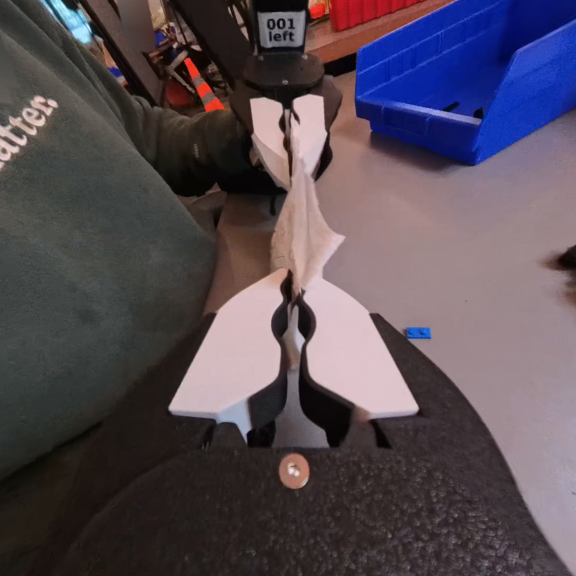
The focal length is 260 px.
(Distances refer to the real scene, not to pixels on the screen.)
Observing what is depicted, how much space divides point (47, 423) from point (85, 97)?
0.279 m

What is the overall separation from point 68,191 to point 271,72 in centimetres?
19.0

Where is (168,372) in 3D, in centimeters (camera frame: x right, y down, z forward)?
(-3.4, 2.4, 7.4)

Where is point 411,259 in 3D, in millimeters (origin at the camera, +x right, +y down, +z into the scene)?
(113, -25, 234)

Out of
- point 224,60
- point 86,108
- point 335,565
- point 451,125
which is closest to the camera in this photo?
point 335,565

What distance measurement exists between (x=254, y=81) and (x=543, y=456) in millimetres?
324

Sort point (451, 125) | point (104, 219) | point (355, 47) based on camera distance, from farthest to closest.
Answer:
point (355, 47) → point (451, 125) → point (104, 219)

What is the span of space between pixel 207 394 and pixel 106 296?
0.160 m

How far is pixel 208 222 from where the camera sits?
0.338 m

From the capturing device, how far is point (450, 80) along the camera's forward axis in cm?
41.7

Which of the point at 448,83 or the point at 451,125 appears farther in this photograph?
the point at 448,83

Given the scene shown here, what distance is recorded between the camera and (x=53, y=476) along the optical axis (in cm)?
17.8

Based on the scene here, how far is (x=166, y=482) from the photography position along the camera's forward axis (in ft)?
0.158

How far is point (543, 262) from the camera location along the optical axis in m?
0.196

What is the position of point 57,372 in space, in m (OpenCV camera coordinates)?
(-0.140, 0.051, 0.160)

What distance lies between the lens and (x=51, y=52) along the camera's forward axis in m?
0.225

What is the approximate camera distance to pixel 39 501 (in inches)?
7.08

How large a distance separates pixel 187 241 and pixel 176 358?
0.210m

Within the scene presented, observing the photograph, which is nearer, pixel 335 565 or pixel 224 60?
pixel 335 565

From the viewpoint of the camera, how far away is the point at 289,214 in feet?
0.423

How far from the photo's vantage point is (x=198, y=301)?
0.251m

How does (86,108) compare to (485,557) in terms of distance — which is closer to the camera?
(485,557)

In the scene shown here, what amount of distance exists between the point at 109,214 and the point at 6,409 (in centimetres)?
14.1
